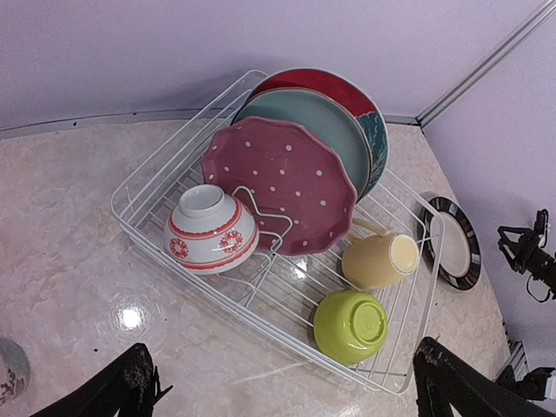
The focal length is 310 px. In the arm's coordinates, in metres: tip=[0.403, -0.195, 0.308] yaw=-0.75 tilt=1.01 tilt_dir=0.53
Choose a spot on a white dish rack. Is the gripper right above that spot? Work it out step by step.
White dish rack: pixel (156, 165)
Spot straight below the gripper: (181, 357)
Error right in the picture ≈ -0.064 m
Error up in the picture ≈ 0.263 m
Picture right, in the arm's axes = (cos(yaw), sin(yaw)) = (cos(-0.75), sin(-0.75)) = (0.732, -0.682)
Picture up, in the arm's axes = (-sin(yaw), cos(yaw)) = (0.682, 0.732)
Move = error right · picture right + error up · picture up = -0.064 · (0.732, -0.682) + 0.263 · (0.682, 0.732) = (0.133, 0.236) m
Target = tip + move = (0.403, -0.195) + (0.133, 0.236) = (0.536, 0.041) m
Distance to move = √(0.133² + 0.236²) = 0.271 m
Lined up (within 0.02 m)? 0.271 ≥ 0.02, so no
